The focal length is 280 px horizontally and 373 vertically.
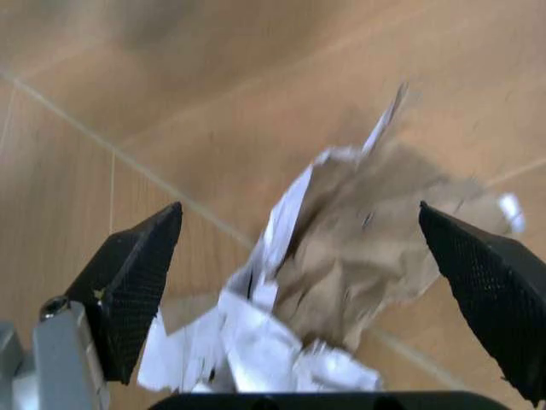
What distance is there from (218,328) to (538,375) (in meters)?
0.16

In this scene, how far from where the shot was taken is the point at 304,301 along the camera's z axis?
184mm

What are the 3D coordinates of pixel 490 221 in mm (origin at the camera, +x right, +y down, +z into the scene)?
(139, 7, 172)

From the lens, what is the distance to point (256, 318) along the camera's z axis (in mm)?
175

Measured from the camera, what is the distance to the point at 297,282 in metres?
0.19

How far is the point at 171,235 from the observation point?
0.11 metres

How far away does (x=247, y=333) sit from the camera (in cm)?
17.2

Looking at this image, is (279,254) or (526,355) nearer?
(526,355)

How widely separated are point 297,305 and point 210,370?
66mm

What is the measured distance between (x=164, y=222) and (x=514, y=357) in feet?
0.37

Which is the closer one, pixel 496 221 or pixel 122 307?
pixel 122 307

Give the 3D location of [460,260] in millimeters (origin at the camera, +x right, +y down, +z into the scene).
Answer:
(66, 14, 94)

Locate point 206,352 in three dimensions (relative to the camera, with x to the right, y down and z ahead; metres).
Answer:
(-0.043, 0.073, 0.184)

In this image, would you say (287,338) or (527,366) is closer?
(527,366)

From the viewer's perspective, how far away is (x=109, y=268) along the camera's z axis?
7.7cm

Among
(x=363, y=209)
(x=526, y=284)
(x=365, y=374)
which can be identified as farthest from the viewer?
(x=363, y=209)

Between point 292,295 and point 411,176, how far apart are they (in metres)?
0.11

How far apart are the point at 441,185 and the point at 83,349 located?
20.7cm

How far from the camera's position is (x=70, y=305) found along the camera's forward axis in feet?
0.22

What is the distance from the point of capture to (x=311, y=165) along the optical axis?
0.752 feet

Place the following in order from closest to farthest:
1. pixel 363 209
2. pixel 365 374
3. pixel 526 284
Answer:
pixel 526 284 < pixel 365 374 < pixel 363 209

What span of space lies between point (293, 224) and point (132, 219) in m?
0.14

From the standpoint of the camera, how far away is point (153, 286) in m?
0.09
